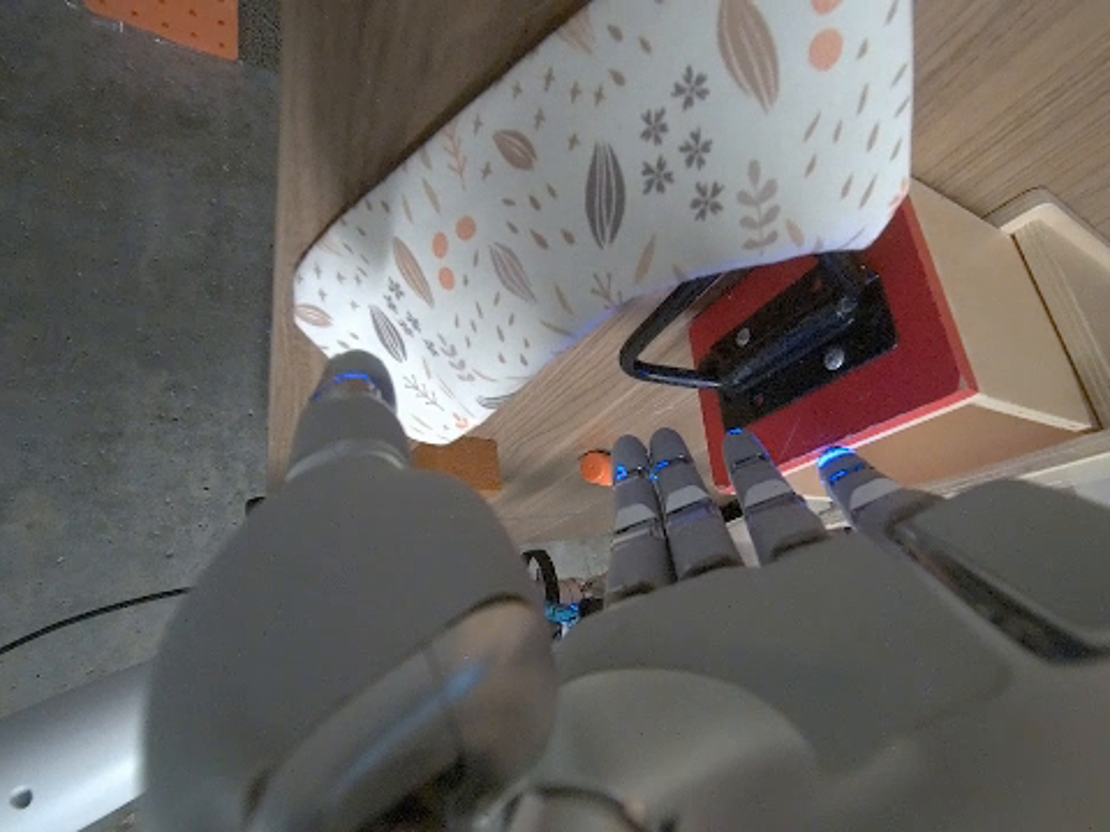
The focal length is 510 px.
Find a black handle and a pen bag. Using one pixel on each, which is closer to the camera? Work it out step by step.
Black handle: pixel (789, 347), depth ~ 20.9 cm
Pen bag: pixel (627, 188), depth ~ 11.6 cm
Depths: 11.6 < 20.9
Closer to the camera: pen bag
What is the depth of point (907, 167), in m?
0.12
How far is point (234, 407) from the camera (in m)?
0.78
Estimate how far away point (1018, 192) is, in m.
0.22
